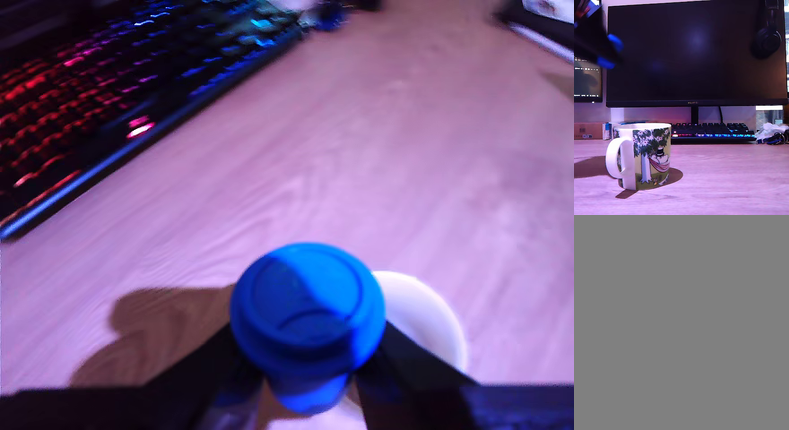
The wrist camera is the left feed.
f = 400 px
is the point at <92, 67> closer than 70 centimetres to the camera yes
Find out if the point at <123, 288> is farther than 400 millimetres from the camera no
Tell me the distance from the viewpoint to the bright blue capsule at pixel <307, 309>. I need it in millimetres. I'd estimate 88 millimetres.
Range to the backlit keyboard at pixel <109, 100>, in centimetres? 34.0 centimetres, roughly.
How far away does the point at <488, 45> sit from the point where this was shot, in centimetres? 48.9 centimetres or so.
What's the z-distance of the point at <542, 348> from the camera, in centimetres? Estimated at 30.8 centimetres.
